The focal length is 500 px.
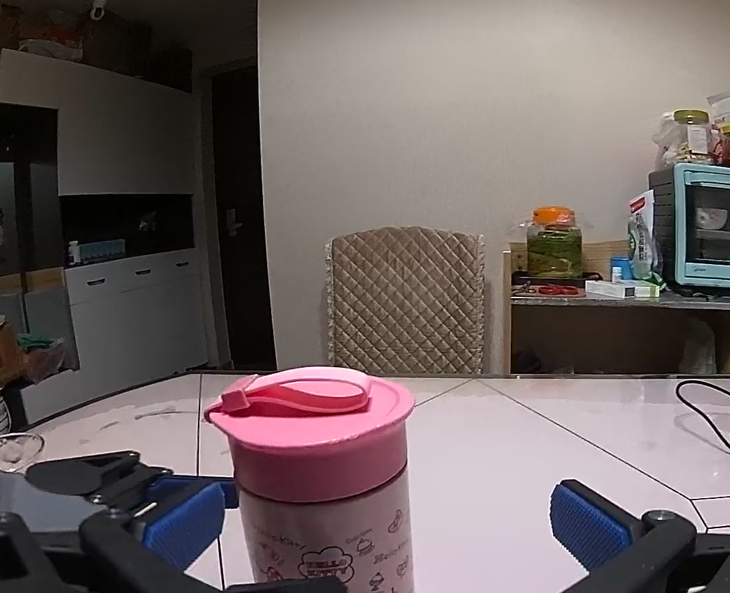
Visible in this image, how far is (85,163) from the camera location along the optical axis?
2259mm

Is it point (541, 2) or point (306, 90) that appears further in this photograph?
point (306, 90)

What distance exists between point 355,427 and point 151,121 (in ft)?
10.038

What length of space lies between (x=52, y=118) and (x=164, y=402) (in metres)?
2.134

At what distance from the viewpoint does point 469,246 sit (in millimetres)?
1308

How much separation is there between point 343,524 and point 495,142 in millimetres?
1349

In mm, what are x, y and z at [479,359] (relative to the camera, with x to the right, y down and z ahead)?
(300, 162, 1306)

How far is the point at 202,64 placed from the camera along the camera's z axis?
3.097 m

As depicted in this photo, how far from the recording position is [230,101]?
10.507 ft

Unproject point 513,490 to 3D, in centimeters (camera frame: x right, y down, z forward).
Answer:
(12.3, 15.8, 38.6)

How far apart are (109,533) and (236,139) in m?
3.451

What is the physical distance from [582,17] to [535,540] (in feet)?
4.824

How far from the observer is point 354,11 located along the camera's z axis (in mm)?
1425

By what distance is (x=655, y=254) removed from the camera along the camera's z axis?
3.557 ft

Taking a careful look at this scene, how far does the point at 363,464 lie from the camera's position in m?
0.196

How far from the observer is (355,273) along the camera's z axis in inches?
53.91

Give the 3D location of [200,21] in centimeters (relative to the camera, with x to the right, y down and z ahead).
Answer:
(-101.7, -173.5, 270.5)

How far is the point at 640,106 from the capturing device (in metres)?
1.233

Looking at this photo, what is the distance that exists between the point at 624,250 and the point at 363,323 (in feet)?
2.475

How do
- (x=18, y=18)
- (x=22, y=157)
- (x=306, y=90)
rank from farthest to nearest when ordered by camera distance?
(x=22, y=157), (x=18, y=18), (x=306, y=90)

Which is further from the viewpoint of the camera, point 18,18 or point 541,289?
point 18,18

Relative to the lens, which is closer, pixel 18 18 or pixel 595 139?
pixel 595 139

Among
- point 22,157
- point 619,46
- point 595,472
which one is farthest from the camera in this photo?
point 22,157
